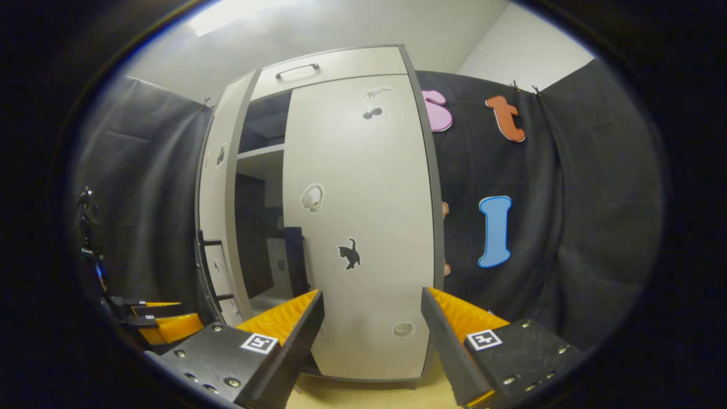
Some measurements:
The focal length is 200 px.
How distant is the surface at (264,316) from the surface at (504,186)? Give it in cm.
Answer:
82.9
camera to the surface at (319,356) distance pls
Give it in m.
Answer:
0.307
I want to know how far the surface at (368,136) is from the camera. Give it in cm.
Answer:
32.7
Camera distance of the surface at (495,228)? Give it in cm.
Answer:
63.2
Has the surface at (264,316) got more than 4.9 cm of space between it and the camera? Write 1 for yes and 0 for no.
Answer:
1
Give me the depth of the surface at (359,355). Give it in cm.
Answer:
29.7
